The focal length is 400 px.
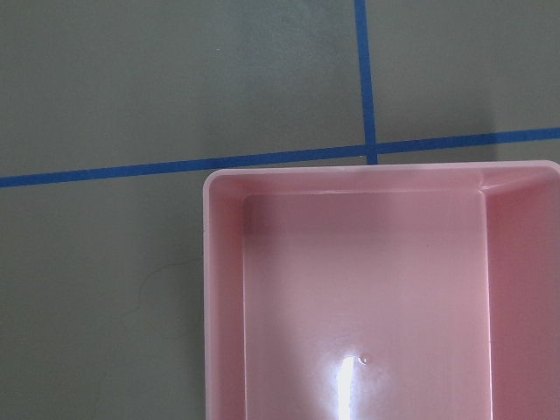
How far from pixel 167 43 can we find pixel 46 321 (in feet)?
0.979

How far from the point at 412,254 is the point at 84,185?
322 millimetres

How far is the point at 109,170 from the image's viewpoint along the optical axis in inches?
15.62

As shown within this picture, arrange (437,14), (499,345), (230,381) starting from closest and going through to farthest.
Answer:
(230,381)
(499,345)
(437,14)

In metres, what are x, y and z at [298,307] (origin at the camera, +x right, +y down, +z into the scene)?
(0.017, 0.093, 0.379)

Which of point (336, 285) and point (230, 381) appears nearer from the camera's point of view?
point (230, 381)

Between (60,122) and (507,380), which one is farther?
(60,122)

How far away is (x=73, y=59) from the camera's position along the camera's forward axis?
403mm

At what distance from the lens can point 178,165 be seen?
392mm

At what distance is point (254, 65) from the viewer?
0.390 m

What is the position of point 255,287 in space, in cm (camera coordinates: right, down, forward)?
(-2.4, 7.4, 38.2)

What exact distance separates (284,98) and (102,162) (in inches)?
7.44

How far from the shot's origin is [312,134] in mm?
384

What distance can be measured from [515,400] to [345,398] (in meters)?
0.142

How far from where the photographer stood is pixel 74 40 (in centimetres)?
40.3

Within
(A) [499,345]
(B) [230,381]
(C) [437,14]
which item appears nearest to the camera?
(B) [230,381]

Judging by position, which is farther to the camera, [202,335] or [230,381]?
[202,335]

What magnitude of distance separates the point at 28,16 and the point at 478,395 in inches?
22.40

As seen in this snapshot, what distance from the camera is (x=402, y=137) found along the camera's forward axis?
37.9cm

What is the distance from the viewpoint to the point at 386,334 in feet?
1.222

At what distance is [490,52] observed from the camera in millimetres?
375

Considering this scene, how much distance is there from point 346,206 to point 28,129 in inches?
12.79

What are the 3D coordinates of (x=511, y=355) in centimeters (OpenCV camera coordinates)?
(19.2, 12.3, 33.7)
